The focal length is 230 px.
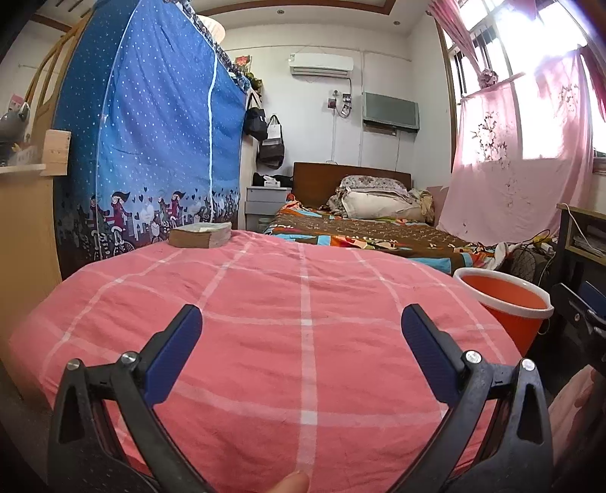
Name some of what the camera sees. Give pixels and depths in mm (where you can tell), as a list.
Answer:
- pink curtain (523, 159)
- thick book (200, 235): 387 mm
- pink checked bed cover (303, 334): 183 mm
- blue fabric wardrobe (152, 152): 732 mm

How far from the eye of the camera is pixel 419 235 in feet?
4.607

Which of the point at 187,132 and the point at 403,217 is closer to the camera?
the point at 187,132

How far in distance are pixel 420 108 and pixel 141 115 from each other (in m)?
2.861

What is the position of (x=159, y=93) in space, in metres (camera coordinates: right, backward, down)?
(-0.565, -0.677, -0.601)

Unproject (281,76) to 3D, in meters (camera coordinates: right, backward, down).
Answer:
(-0.216, -2.417, -2.095)

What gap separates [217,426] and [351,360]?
104 mm

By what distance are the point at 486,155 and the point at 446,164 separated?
60.1cm

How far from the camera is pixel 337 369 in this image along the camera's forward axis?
0.468 feet

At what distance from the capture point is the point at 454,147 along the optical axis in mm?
1621

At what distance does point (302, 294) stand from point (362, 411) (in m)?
0.152

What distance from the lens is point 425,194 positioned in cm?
214.1

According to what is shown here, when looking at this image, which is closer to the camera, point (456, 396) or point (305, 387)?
point (456, 396)

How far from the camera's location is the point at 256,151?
249.4 centimetres

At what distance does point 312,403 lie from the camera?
113mm

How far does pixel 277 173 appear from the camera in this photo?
8.808 feet

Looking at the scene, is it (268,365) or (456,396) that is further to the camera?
(268,365)

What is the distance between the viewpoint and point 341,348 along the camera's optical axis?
16.5 cm
